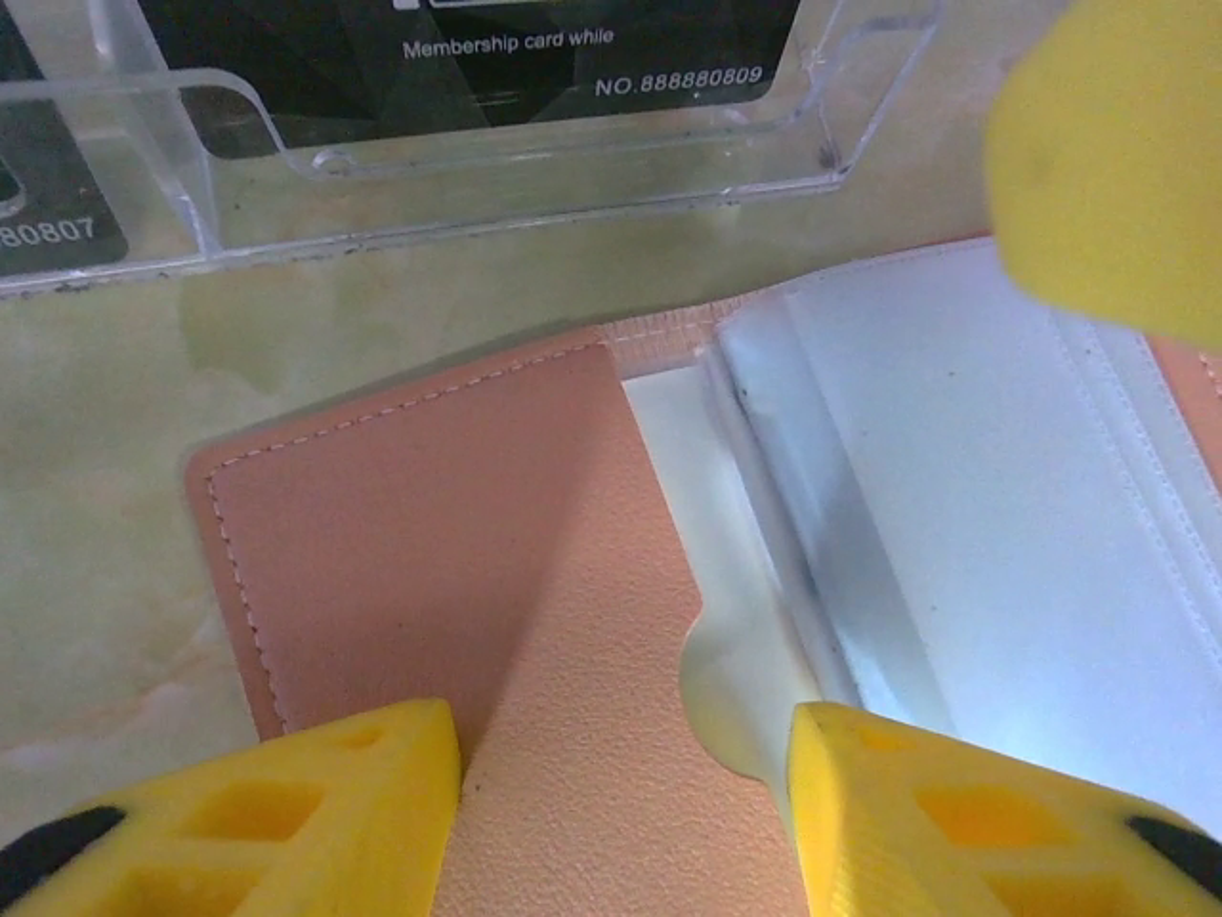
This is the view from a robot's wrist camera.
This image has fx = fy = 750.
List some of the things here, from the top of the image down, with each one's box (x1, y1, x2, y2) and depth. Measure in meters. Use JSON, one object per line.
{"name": "clear plastic card box", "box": [0, 0, 941, 294], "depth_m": 0.106}
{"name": "pink leather card holder", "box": [187, 331, 806, 917], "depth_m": 0.102}

